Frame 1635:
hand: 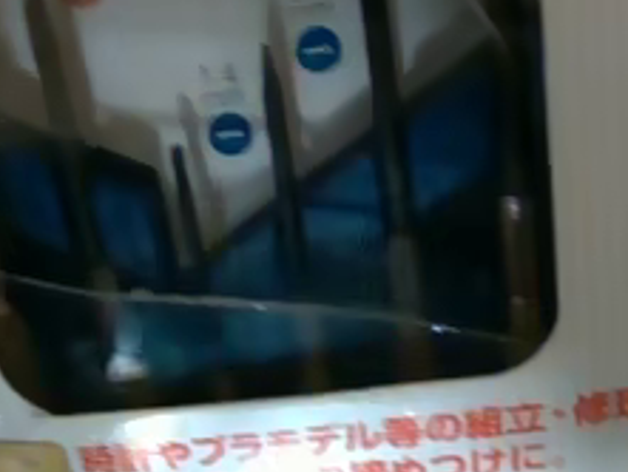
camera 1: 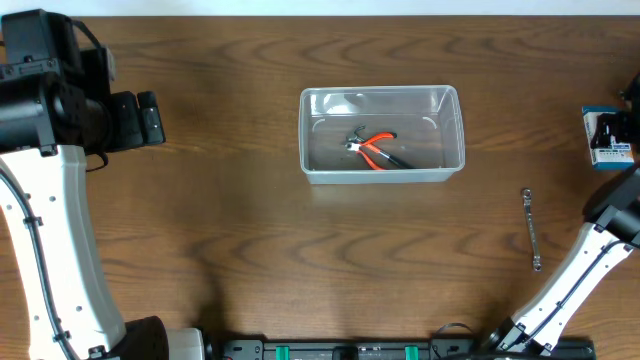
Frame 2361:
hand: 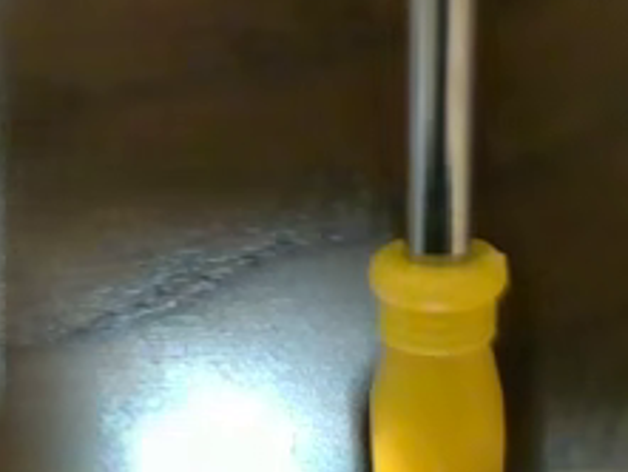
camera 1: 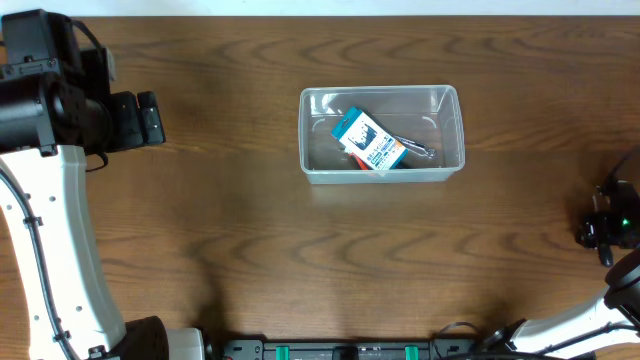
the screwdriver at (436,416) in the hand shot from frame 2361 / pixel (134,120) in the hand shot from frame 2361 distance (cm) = 3.3
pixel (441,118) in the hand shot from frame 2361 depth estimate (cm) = 6.7
